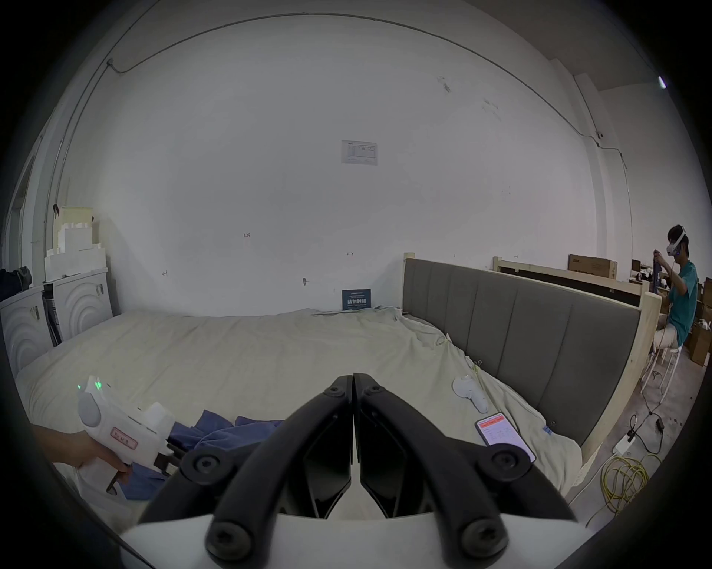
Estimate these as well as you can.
Prompt: Which lies at the greater depth: the point at (479,290) or the point at (450,318)?
Response: The point at (450,318)

Prompt: What's the spatial distance between the point at (470,313) and the point at (325,245)?
Response: ~86.6 cm

Prompt: Now determine: the point at (394,153) or the point at (470,313), which is farther from the camera?
Response: The point at (394,153)

Prompt: The point at (325,245) — depth?
Response: ~120.3 cm

Prompt: How distant is the point at (479,290) from the point at (518,245)?
Response: ~144.1 cm

Prompt: Taking depth into account, what's the distance between the point at (383,177) and the point at (394,153)?
Response: ~20.0 cm

Prompt: how far away is the point at (383,177) from the camera in this shot
Response: ~119.0 cm

